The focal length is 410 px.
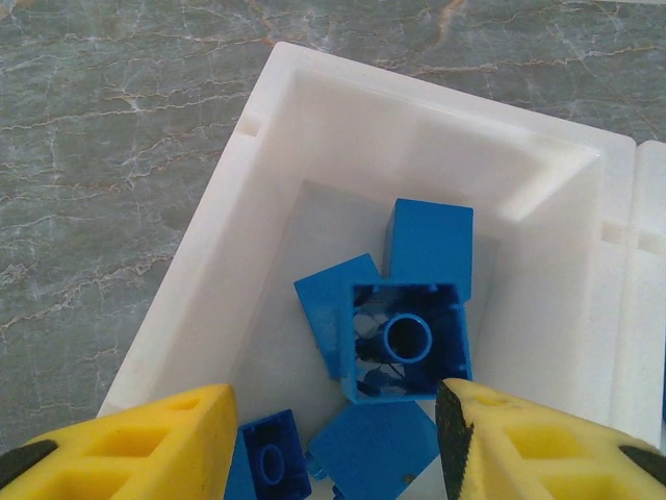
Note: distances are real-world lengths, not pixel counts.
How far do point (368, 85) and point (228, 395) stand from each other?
10.2cm

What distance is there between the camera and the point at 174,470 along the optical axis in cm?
6.3

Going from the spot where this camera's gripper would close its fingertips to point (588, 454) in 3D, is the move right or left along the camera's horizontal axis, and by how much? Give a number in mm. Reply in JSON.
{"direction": "right", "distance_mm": 38}

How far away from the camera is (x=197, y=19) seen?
241 mm

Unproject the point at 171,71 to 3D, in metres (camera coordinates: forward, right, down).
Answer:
(0.228, -0.088, -0.101)

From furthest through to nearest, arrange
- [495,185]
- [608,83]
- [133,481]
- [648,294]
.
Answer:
[608,83]
[495,185]
[648,294]
[133,481]

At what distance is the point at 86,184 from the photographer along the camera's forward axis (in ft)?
0.67

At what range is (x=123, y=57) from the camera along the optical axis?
0.23m

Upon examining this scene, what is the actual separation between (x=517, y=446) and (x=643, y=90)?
0.818 feet

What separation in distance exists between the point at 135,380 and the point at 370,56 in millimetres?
208

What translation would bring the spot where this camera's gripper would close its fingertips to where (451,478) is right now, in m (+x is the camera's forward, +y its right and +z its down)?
(-0.011, 0.024, 0.012)

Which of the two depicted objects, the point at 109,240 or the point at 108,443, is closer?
the point at 108,443

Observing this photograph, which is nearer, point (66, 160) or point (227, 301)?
point (227, 301)

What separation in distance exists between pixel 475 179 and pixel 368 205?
0.06 m

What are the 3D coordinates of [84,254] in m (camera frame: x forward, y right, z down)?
(0.193, -0.116, 0.002)

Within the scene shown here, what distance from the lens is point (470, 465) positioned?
0.07 meters

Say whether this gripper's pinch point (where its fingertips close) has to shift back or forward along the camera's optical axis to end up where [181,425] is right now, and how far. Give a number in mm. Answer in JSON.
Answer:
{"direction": "back", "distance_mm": 23}

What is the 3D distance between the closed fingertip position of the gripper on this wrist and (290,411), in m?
0.07

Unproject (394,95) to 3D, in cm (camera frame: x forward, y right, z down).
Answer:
(13.2, 2.2, -5.0)

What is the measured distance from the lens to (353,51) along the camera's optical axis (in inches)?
9.24

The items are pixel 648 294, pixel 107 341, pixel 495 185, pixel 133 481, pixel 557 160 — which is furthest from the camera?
pixel 107 341

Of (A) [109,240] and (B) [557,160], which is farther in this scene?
(A) [109,240]

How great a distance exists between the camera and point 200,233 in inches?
4.54

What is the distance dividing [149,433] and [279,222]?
12.2cm

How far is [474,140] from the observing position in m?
0.14

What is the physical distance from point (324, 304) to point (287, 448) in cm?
5.4

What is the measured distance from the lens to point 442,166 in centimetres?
15.6
